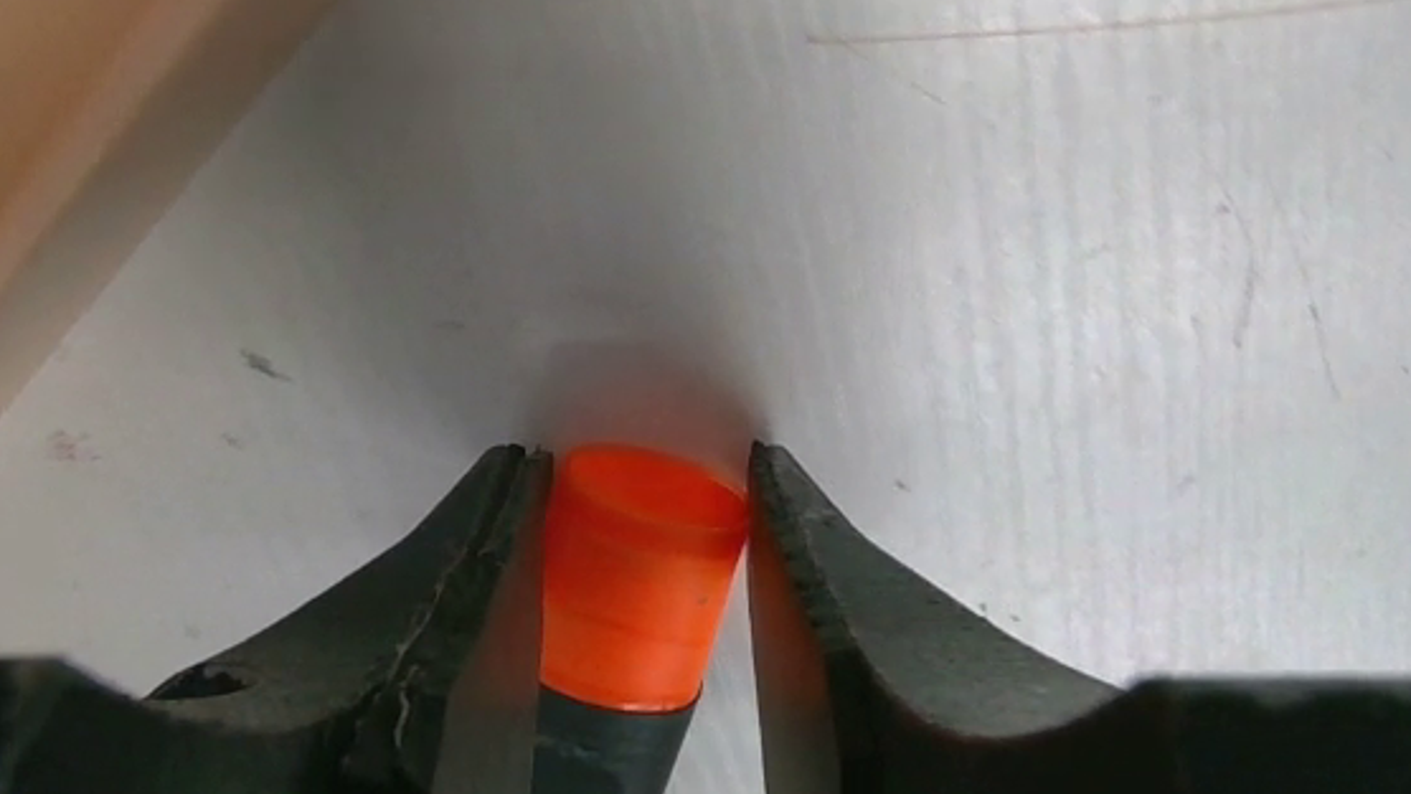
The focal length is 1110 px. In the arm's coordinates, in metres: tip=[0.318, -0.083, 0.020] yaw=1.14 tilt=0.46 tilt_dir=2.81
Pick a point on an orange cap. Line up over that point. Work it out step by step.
Orange cap: at (643, 521)
Where the gripper would land: (652, 470)
Error right in the picture ≈ 0.000 m
Error up in the picture ≈ 0.001 m
Picture right, in the arm's axes = (cos(yaw), sin(yaw)) = (cos(1.14), sin(1.14)) = (0.418, 0.909)
Picture up, in the arm's axes = (-sin(yaw), cos(yaw)) = (-0.909, 0.418)
Move = error right * picture right + error up * picture up = 0.000 * (0.418, 0.909) + 0.001 * (-0.909, 0.418) = (-0.001, 0.000) m
New position = tip + move = (0.318, -0.083) + (-0.001, 0.000) = (0.317, -0.083) m
Length of the move = sqrt((-0.001)^2 + 0.000^2) = 0.001 m
Lined up to begin with (within 0.02 m)? 0.001 < 0.02, so yes
